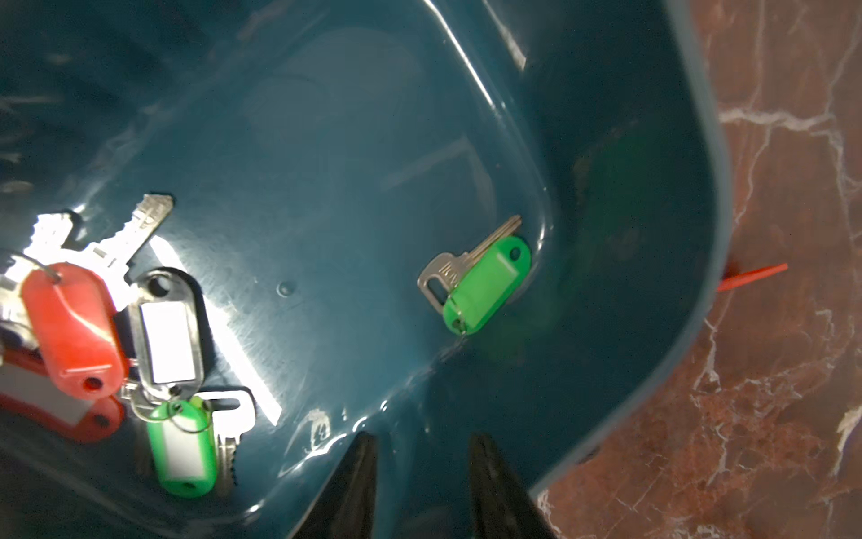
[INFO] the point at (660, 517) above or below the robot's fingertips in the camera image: below
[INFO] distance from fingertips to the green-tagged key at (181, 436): 11 cm
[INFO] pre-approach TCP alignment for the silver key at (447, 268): right: 1 cm, up: 3 cm
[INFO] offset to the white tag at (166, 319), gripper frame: left: 10 cm, up: 2 cm, forward: 3 cm
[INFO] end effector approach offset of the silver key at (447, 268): 6 cm
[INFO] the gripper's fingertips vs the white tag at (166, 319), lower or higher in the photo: lower
